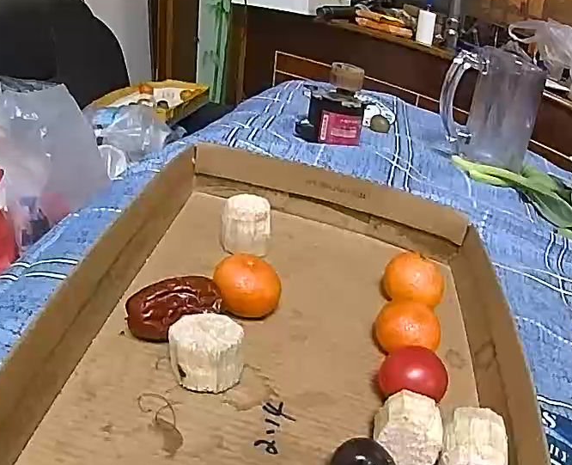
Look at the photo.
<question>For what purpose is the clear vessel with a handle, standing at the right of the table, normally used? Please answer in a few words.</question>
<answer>Holding and pouring drinks</answer>
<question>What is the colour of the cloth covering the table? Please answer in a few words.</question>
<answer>Blue with white lines</answer>
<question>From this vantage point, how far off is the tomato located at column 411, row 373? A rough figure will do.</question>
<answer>9in.</answer>
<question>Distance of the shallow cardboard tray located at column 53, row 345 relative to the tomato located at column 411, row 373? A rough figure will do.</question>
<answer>6in.</answer>
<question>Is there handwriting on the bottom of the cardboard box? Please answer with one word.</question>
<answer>Yes</answer>
